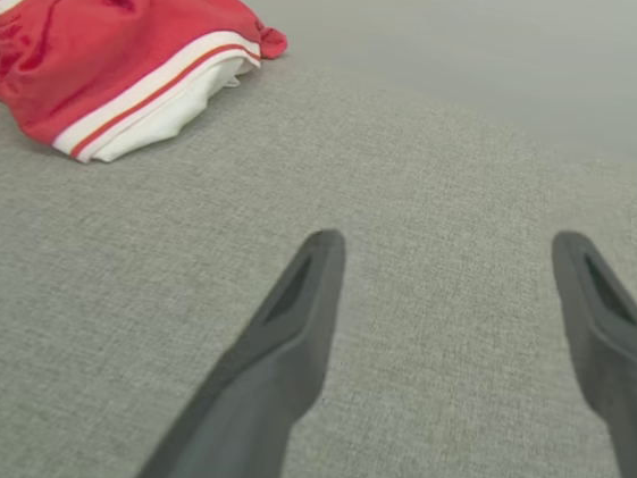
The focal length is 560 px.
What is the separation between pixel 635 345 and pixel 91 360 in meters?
0.180

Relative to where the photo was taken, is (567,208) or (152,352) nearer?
(152,352)

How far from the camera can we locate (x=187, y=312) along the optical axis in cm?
22.2

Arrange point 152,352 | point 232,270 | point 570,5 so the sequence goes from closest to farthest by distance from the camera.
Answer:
point 152,352 → point 232,270 → point 570,5

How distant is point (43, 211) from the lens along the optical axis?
260mm

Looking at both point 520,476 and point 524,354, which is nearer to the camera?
point 520,476

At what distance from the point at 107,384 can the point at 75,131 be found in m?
0.136

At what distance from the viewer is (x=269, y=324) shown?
0.284 ft

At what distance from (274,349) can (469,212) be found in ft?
0.712

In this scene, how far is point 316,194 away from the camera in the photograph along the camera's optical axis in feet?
0.920

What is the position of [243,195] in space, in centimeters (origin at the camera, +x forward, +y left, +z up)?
(27.5, 3.3, 2.0)

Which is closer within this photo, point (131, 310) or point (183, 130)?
point (131, 310)

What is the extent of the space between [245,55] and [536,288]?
0.725ft

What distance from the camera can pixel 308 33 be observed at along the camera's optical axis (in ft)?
2.370

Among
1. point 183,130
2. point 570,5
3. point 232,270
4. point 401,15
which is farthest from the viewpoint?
point 401,15

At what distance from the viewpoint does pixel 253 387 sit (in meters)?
0.077

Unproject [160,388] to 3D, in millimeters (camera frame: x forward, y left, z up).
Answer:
(199, 49, -48)

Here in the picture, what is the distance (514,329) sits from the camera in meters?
0.221

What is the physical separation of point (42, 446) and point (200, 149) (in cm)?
16.0

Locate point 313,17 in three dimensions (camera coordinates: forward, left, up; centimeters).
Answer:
(70.7, 0.6, 27.8)

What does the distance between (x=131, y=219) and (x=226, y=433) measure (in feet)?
0.658

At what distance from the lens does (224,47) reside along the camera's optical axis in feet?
1.085

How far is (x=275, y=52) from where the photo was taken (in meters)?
0.428
